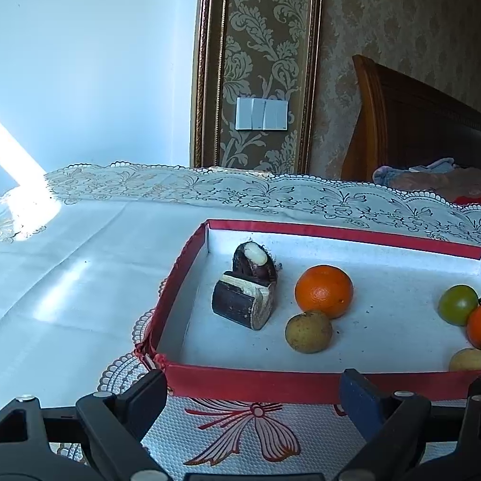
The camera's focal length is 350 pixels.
### Any idea how wide the brown longan is in cm?
That'd be about 3.2 centimeters.

### Say which is more distant from the camera: the red-rimmed white tray or the brown longan.
The brown longan, by depth.

